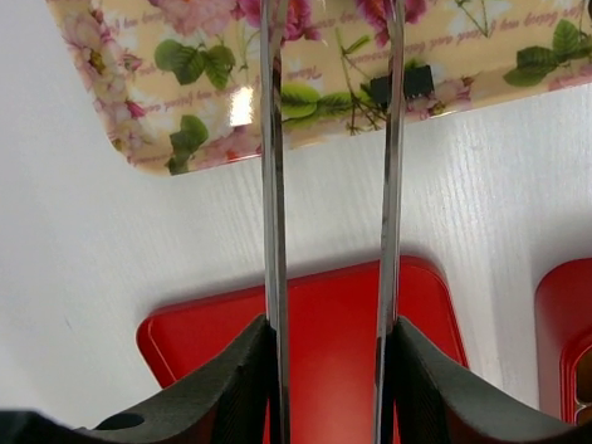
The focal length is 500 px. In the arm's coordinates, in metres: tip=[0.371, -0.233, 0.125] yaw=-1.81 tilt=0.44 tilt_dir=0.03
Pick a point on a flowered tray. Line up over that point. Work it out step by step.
Flowered tray: at (162, 38)
Spot straight below the gripper: (359, 210)
Gap right in the image ≈ -0.088 m
Gap up in the image ≈ 0.078 m
Image right, in the arm's axes = (cos(yaw), sin(yaw)) = (cos(-1.81), sin(-1.81)) = (-0.237, -0.972)
Image up, in the arm's axes = (-sin(yaw), cos(yaw)) = (0.972, -0.237)
Move = gap right × image right + gap up × image up = -0.088 × (-0.237, -0.972) + 0.078 × (0.972, -0.237) = (0.097, 0.067) m
Target = tip + move = (0.371, -0.233) + (0.097, 0.067) = (0.468, -0.166) m
Length of the move = √(0.097² + 0.067²) = 0.118 m
Lined up before moving (within 0.02 m)? 0.118 ≥ 0.02, so no
